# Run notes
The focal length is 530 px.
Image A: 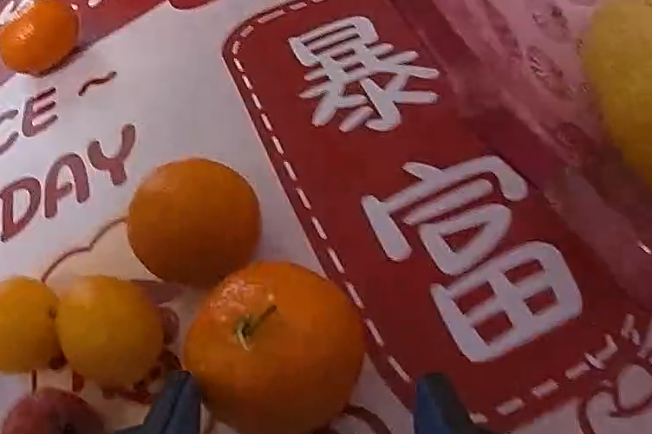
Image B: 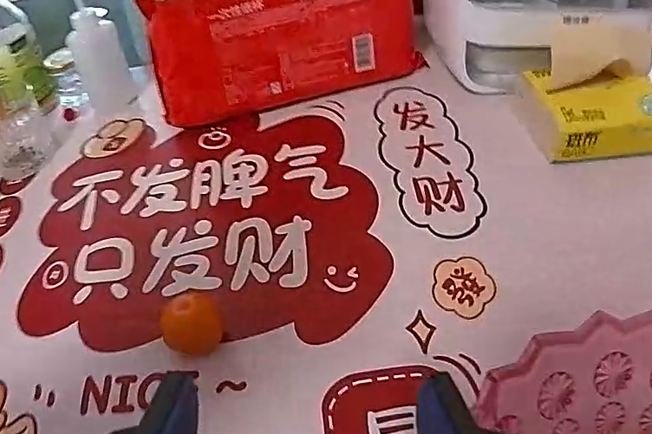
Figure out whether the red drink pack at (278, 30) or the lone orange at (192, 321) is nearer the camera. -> the lone orange
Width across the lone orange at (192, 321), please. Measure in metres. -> about 0.045 meters
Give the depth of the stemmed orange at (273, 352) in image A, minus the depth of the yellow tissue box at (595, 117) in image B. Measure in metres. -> -0.317 meters
